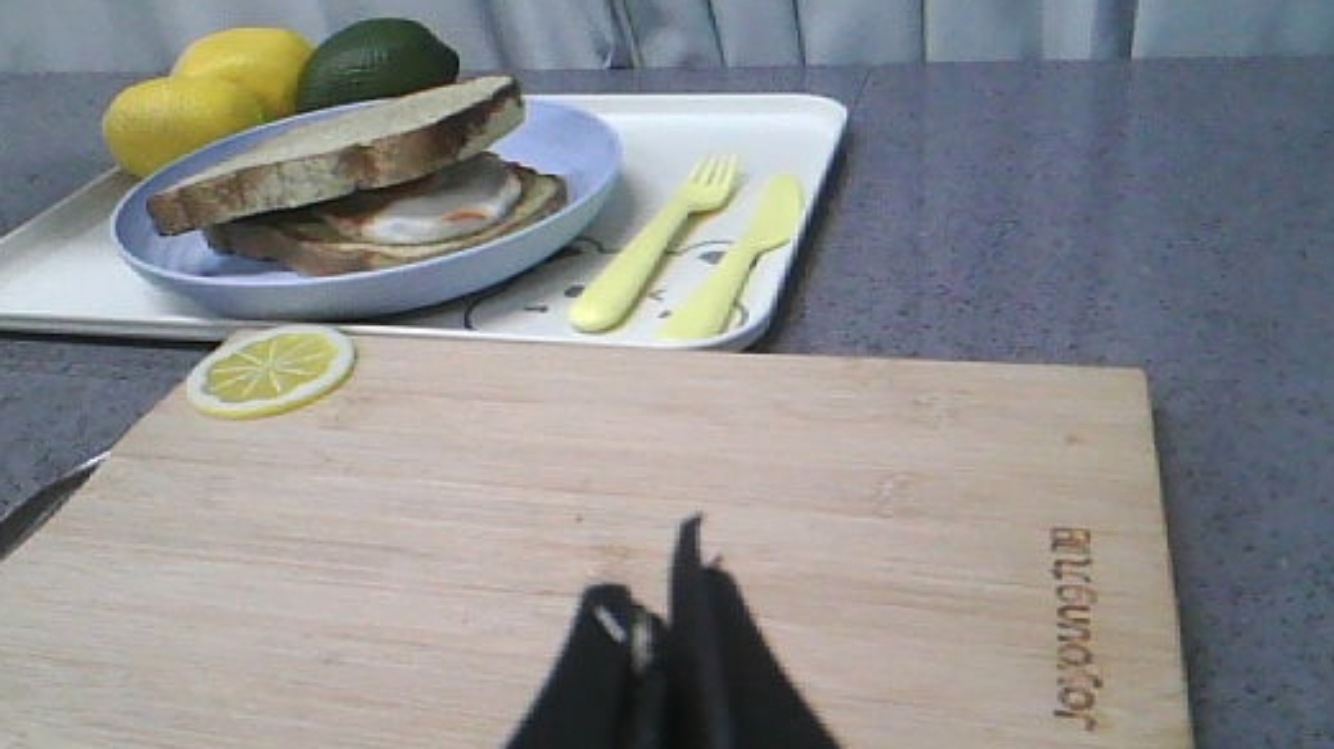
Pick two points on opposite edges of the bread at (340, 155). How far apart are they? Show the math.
Physical span ≈ 16.5 cm
Edge pixels: (146, 206), (521, 108)
Span in the image = sqrt((521 - 146)^2 + (206 - 108)^2) = 388 px
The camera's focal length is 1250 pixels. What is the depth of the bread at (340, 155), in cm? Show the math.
Distance = focal length * physical span / span in the image = 1250 * 16.5 / 388 = 53.2 cm
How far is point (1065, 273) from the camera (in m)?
0.484
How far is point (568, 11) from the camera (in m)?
0.756
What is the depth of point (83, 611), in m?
0.347
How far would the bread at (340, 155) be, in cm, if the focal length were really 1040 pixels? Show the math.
Distance = focal length * physical span / span in the image = 1040 * 16.5 / 388 = 44.2 cm
